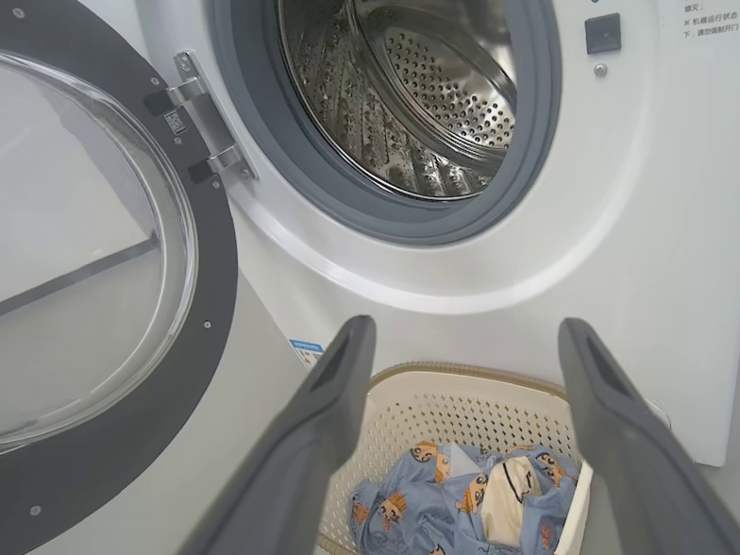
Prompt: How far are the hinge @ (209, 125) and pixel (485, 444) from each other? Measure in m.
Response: ~0.468 metres

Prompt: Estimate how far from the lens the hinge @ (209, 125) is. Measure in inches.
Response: ~19.3 inches

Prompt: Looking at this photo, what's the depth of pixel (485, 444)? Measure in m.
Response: ~0.554 metres

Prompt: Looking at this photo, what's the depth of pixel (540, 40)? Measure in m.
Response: ~0.278 metres

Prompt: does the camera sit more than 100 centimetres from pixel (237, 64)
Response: Nope

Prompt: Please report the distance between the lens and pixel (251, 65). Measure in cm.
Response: ~44.5 centimetres

